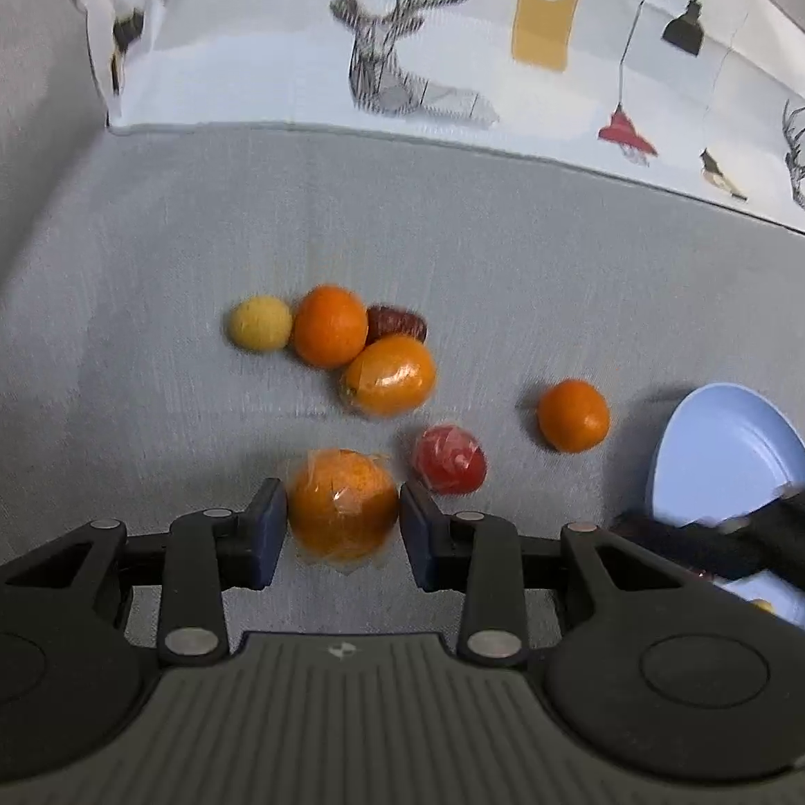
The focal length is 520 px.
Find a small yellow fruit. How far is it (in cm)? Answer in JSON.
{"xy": [259, 325], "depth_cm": 23.4}
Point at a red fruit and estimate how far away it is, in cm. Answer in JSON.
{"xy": [448, 456], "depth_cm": 21.6}
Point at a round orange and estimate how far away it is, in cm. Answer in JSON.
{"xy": [344, 503], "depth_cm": 14.2}
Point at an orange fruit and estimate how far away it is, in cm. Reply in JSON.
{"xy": [574, 416], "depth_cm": 24.0}
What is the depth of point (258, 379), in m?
0.243
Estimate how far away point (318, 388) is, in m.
0.246
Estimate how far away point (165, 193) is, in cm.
28.6
